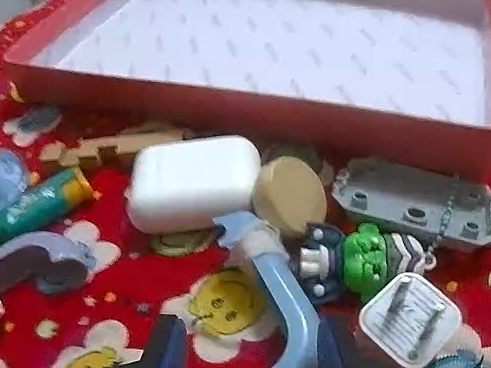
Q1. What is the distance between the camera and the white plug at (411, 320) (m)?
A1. Maybe 0.130 meters.

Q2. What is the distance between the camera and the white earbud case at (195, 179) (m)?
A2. Maybe 0.180 meters.

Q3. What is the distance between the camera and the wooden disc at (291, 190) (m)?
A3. Maybe 0.174 meters.

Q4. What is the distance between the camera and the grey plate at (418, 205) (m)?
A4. Maybe 0.177 meters.

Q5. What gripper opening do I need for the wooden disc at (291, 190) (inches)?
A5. Close to 1.2 inches.

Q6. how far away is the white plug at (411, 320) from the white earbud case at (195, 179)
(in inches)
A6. Around 3.8 inches, point to point.

